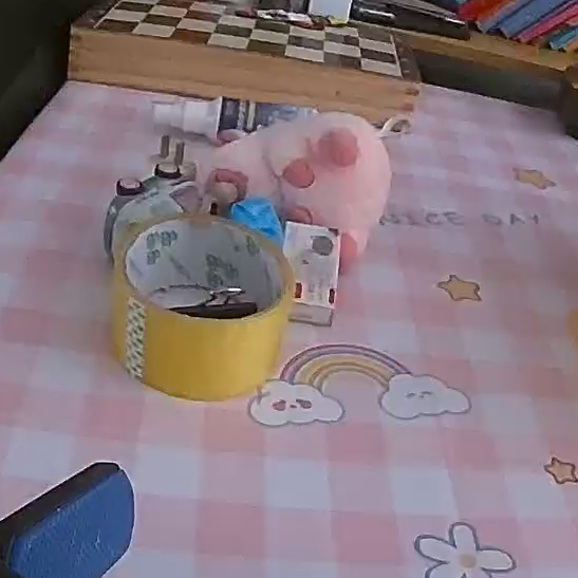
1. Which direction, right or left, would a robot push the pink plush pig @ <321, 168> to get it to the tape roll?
left
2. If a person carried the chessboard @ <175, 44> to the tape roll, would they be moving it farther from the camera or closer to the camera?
closer
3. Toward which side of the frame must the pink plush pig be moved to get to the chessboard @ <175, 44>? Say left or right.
left
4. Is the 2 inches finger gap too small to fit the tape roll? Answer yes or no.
yes
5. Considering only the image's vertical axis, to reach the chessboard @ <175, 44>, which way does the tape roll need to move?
up
